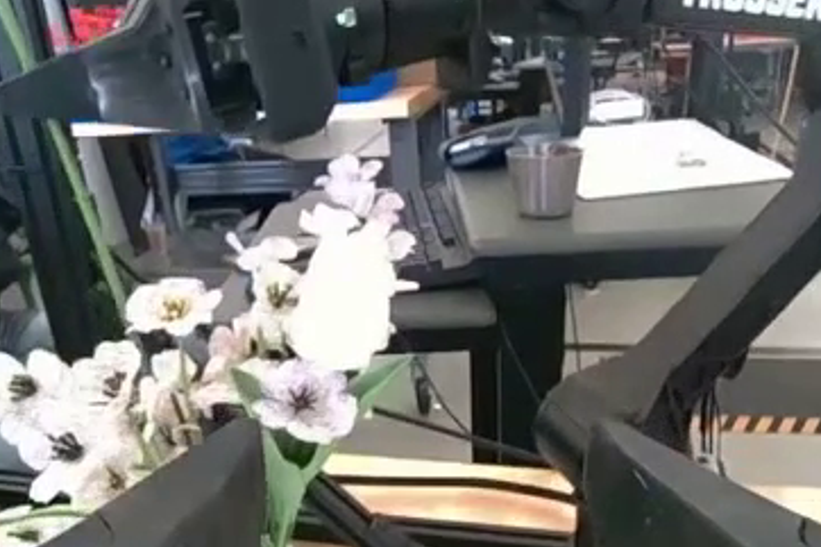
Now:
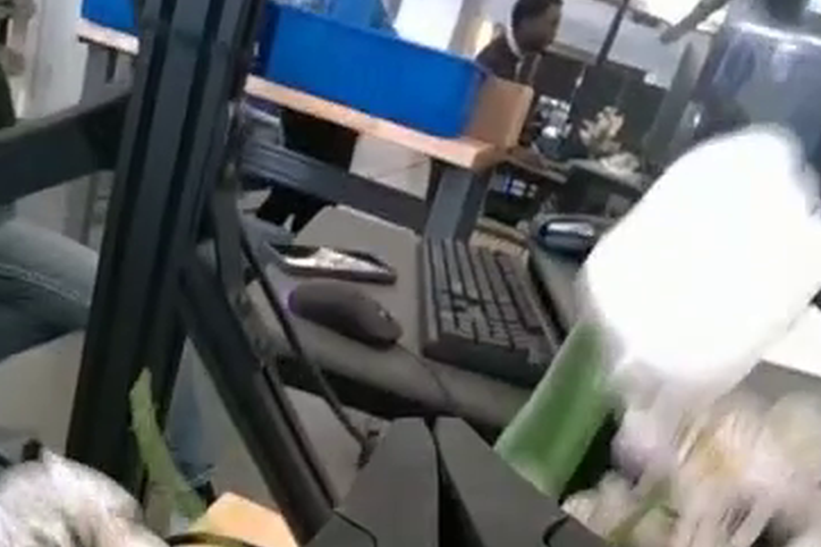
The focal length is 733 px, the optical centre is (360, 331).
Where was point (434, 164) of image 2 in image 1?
[387, 123]
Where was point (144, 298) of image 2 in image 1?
[79, 330]
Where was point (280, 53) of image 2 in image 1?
hidden
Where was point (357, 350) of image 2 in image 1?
hidden
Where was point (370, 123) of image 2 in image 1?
hidden
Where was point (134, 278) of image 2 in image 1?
[69, 320]
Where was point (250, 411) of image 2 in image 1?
hidden
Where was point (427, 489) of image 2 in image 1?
on the gripper
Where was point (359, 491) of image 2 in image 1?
on the gripper
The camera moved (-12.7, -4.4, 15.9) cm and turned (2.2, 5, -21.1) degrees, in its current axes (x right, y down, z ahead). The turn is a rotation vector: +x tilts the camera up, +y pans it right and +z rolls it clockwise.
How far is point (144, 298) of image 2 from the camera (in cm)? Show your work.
In image 1: (79, 330)
Lens distortion: small
Corrected for the turn = (79, 330) rotated by (-2.2, -5, 21.1) degrees = (20, 241)
Parallax in x = 20 − 144 = -124 px
Pixels from centre = 20 − 360 = -340 px
Depth = (focal length × move right − pixels from centre × move ahead) ÷ parallax = (733 × (-12.7) − (-340) × 15.9) ÷ (-124) = (-9309.1 − (-5406)) ÷ (-124) = -3903.1 ÷ (-124) = 31.5 cm
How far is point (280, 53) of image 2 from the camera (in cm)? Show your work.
In image 1: hidden, so can't triangulate
Depth by eye ≈ 195.1 cm
